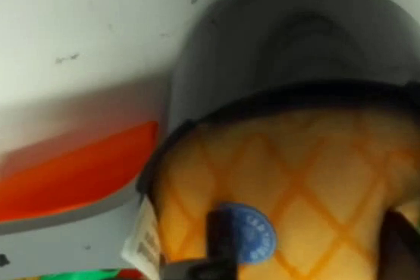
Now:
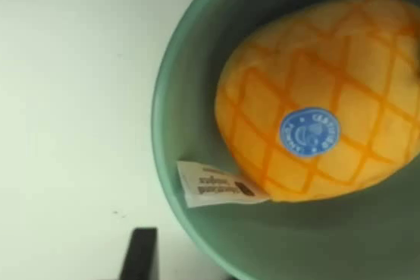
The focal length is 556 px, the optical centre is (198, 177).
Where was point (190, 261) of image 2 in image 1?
[129, 5]
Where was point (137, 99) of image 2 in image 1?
out of view
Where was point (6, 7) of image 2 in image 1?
out of view
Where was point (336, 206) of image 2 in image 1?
out of view
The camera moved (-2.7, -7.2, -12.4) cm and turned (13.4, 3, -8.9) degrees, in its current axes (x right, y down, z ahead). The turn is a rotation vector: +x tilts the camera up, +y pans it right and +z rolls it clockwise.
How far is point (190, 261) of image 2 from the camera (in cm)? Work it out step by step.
Match in image 1: (129, 5)
Lens distortion: small
Corrected for the turn = (129, 5) rotated by (-13.4, -3, 8.9) degrees = (120, 129)
Shift in y = 129 − 261 = -132 px
Pixels from centre = 129 − 177 = -48 px
Depth = (focal length × move down − pixels from centre × move ahead) ÷ shift = (556 × (-7.2) − (-48) × (-12.4)) ÷ (-132) = (-4003.2 − 595.2) ÷ (-132) = -4598.4 ÷ (-132) = 34.8 cm
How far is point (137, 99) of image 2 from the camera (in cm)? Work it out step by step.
Match in image 1: out of view, so can't triangulate
Depth ≈ 30.4 cm
